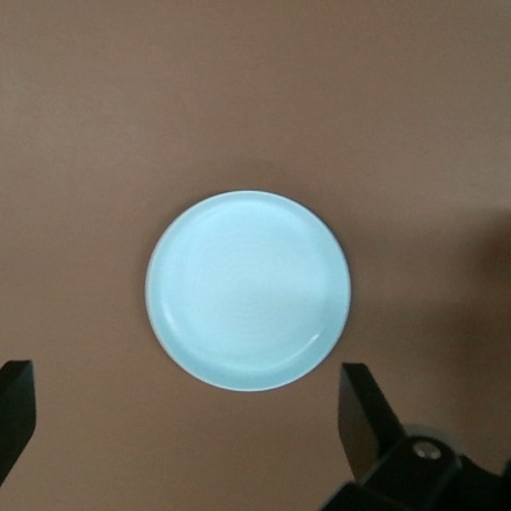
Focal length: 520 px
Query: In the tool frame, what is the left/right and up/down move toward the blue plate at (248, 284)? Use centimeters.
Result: right: 3.8 cm and down: 5.0 cm
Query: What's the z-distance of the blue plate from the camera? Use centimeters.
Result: about 49.1 cm
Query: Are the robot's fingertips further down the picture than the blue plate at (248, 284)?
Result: yes
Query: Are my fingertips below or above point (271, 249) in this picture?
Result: below
